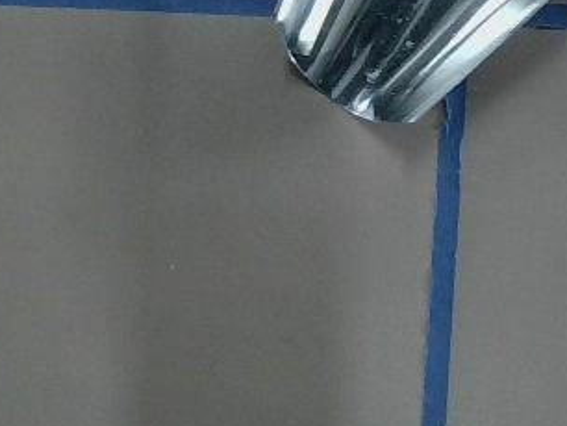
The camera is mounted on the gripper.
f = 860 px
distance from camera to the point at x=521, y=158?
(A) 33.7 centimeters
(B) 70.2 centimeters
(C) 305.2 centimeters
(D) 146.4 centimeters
(A) 33.7 centimeters

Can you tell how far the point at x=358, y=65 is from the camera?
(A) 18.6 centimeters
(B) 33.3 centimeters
(B) 33.3 centimeters

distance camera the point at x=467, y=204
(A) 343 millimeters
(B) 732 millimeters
(A) 343 millimeters

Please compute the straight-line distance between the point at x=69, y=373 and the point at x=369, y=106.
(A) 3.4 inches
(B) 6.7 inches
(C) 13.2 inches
(B) 6.7 inches

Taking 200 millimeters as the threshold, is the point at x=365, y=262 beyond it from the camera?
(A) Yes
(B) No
(A) Yes

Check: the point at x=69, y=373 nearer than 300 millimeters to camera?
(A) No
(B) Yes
(A) No

